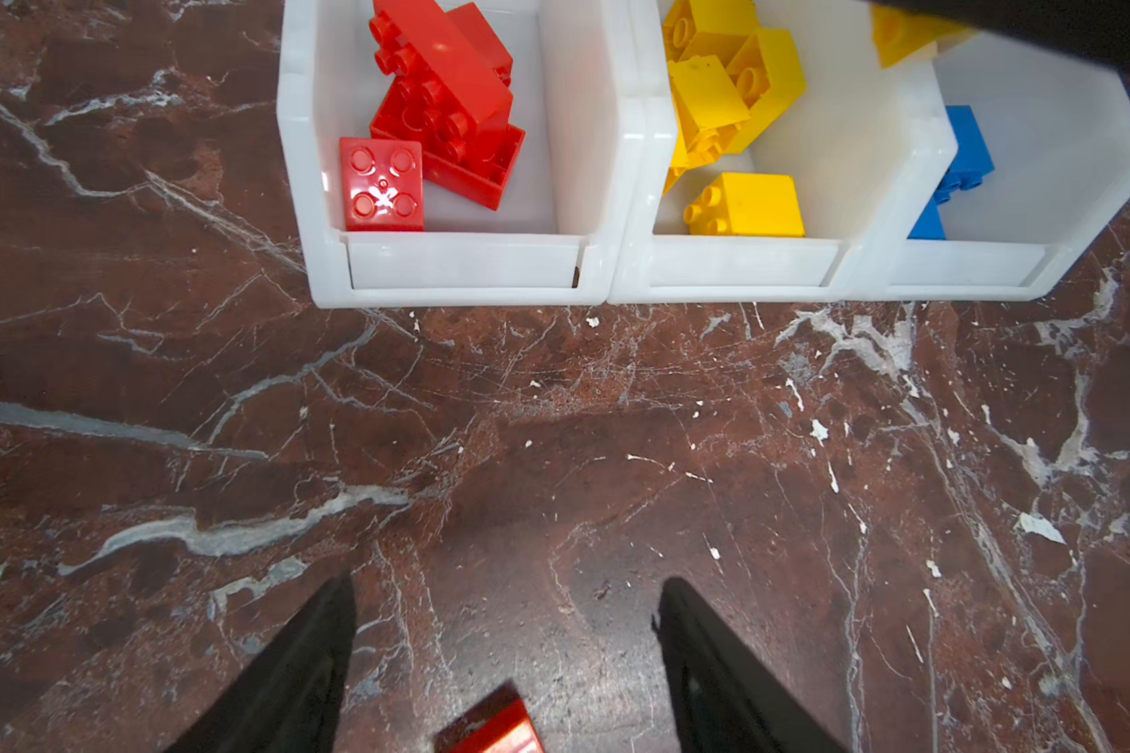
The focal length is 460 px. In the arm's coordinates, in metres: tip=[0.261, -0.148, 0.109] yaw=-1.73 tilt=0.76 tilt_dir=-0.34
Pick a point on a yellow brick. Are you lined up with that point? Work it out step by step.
Yellow brick: at (708, 24)
Going straight down, the gripper lands at: (459, 546)
Gap right in the picture ≈ 0.121 m
Gap up in the picture ≈ 0.236 m
Picture right, in the arm's axes = (cos(yaw), sin(yaw)) = (cos(-1.73), sin(-1.73)) = (-0.159, -0.987)
Picture up, in the arm's axes = (-sin(yaw), cos(yaw)) = (0.987, -0.159)
Move = gap right * picture right + gap up * picture up = 0.121 * (-0.159, -0.987) + 0.236 * (0.987, -0.159) = (0.214, -0.157) m
New position = tip + move = (0.261, -0.148) + (0.214, -0.157) = (0.475, -0.305) m
Distance to move = sqrt(0.214^2 + (-0.157)^2) = 0.265 m
Lined up (within 0.02 m)? 0.265 >= 0.02, so no
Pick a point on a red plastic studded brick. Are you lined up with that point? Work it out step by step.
Red plastic studded brick: at (379, 163)
Going straight down, the gripper lands at: (459, 546)
Gap right in the picture ≈ -0.037 m
Gap up in the picture ≈ 0.139 m
Picture right, in the arm's axes = (cos(yaw), sin(yaw)) = (cos(-1.73), sin(-1.73)) = (-0.159, -0.987)
Picture up, in the arm's axes = (-sin(yaw), cos(yaw)) = (0.987, -0.159)
Move = gap right * picture right + gap up * picture up = -0.037 * (-0.159, -0.987) + 0.139 * (0.987, -0.159) = (0.143, 0.014) m
New position = tip + move = (0.261, -0.148) + (0.143, 0.014) = (0.404, -0.134) m
Distance to move = sqrt(0.143^2 + 0.014^2) = 0.144 m
Lined up (within 0.02 m)? 0.144 >= 0.02, so no
